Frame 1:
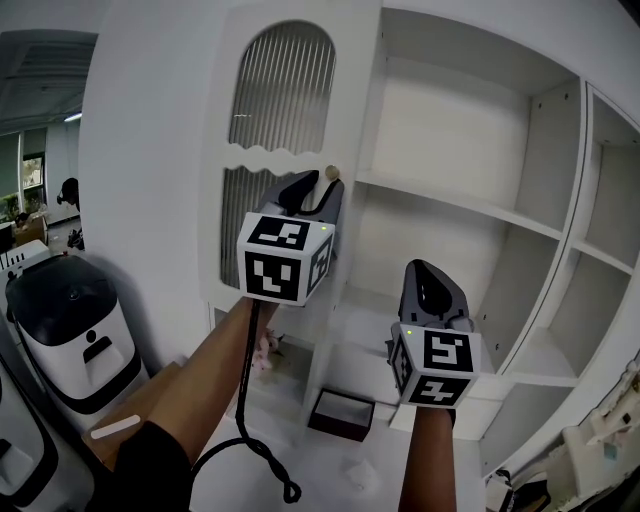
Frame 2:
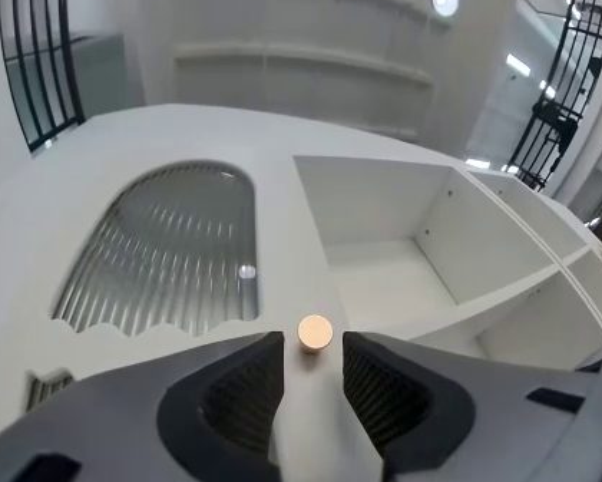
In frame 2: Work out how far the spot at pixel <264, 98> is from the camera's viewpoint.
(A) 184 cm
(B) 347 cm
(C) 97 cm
B
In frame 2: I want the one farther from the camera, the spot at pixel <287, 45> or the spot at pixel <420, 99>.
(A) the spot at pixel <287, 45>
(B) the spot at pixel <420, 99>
B
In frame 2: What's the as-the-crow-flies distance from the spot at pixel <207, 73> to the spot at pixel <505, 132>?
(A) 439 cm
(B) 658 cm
B
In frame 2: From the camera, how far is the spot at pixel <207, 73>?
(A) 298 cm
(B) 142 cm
A
